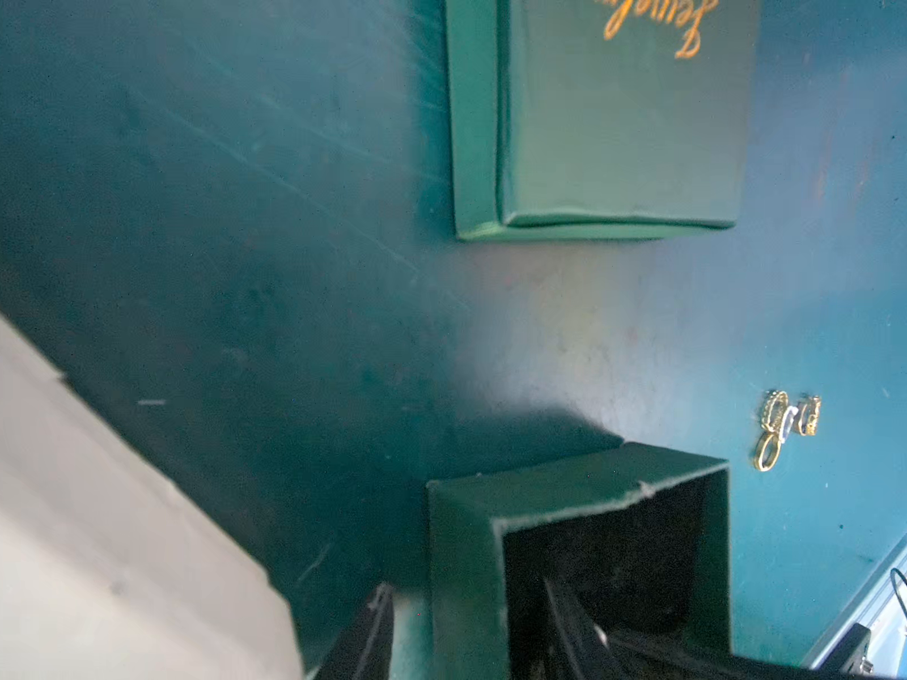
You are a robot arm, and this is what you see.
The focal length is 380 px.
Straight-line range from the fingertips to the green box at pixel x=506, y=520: 29 mm.
